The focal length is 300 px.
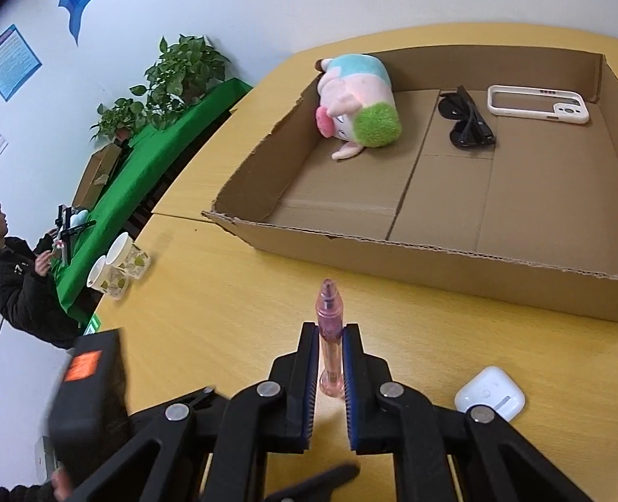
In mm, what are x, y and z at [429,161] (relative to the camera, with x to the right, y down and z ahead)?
(139, -105, 314)

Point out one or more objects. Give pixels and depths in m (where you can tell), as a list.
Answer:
- open cardboard box (425, 252): 0.174 m
- person (6, 266)
- clear pink pen (328, 305)
- phone case (538, 105): 0.276 m
- plush toy (362, 112): 0.317 m

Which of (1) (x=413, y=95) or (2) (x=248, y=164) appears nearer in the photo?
(2) (x=248, y=164)

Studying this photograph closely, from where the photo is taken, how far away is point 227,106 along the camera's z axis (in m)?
1.193

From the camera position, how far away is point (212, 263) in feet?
1.330

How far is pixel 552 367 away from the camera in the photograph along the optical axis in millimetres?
149

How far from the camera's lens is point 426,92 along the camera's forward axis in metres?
0.398

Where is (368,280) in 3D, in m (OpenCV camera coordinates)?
(0.055, 0.027, 0.272)

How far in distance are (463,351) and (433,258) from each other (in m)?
0.083

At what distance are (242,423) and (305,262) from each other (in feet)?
0.868

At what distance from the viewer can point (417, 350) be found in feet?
0.702

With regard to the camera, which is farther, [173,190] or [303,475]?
[173,190]

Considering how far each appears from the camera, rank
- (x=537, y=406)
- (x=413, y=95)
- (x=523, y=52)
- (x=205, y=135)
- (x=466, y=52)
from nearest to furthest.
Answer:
(x=537, y=406) → (x=523, y=52) → (x=466, y=52) → (x=413, y=95) → (x=205, y=135)

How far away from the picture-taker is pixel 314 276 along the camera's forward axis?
306 millimetres

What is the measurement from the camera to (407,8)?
24.49 inches

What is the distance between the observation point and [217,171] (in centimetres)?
57.5

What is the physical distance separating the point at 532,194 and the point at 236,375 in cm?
35.1

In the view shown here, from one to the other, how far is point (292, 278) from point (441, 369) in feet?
0.590
